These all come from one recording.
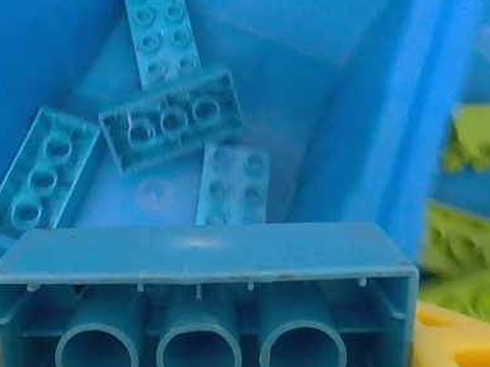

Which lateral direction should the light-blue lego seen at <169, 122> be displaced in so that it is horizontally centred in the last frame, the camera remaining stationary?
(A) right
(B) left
(A) right
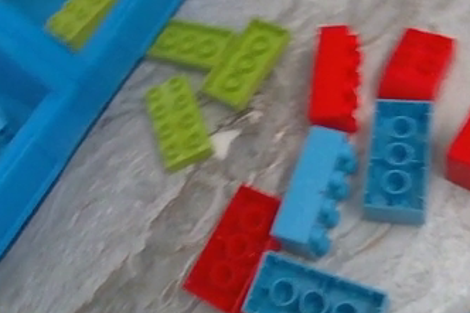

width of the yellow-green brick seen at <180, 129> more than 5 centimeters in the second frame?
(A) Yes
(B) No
(B) No
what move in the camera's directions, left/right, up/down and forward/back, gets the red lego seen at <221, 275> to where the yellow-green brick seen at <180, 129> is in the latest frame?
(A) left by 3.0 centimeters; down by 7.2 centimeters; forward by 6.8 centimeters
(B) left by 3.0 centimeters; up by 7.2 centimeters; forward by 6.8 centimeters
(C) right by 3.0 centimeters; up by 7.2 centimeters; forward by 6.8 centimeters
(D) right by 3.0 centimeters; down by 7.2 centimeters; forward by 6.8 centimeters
(B) left by 3.0 centimeters; up by 7.2 centimeters; forward by 6.8 centimeters
